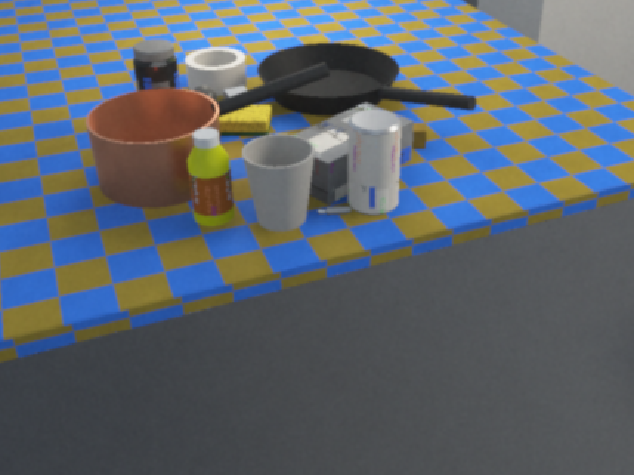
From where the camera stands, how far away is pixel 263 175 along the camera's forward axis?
2.935ft

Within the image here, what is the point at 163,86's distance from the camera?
3.592 ft

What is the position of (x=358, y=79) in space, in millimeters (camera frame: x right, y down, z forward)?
(73, -280, 1332)

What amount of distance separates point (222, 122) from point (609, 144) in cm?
58.8

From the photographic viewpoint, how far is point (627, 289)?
2125 millimetres

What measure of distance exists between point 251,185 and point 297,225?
78 mm

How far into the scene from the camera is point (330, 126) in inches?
41.23

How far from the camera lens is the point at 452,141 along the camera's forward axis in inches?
44.85

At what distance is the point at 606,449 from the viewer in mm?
1676

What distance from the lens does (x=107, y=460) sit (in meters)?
1.707

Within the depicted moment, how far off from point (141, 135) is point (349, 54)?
1.445 ft

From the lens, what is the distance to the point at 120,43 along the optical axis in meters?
1.504

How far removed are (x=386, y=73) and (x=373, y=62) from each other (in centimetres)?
4.7

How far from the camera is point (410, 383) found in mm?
1857

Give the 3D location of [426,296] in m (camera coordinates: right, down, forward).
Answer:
(0.305, 0.164, 2.125)

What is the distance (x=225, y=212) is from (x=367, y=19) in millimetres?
814

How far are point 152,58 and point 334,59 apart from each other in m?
0.403

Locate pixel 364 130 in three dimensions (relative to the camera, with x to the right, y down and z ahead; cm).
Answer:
(5.7, -12.8, 90.8)
